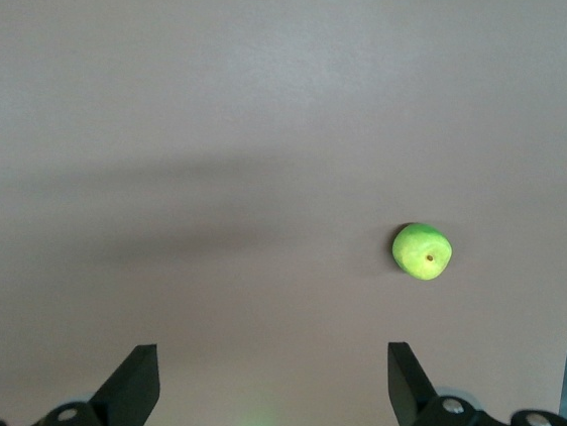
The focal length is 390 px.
Prompt: I'm trying to tell which is farther from the camera, point (458, 261) or point (377, 86).
Response: Point (458, 261).

Prompt: How far back from the lens is point (159, 206)? (Unit: cm) Roughly is fine.
Response: 57 centimetres.

Prompt: How far is point (157, 19) from me, looking through this camera? (Unit: cm) Roughly is fine.
Response: 50 centimetres.

Prompt: I'd like the distance from the camera to point (61, 37). (Unit: cm) Roughly is fine.
Response: 50 centimetres.

Prompt: Estimate how far from the lens point (561, 423) is. (Unit: cm) Roughly is fine.
Response: 9 centimetres.

Prompt: Can you estimate how far point (159, 206) is from point (297, 328)? (Unit: cm) Roughly is fine.
Response: 29 centimetres.

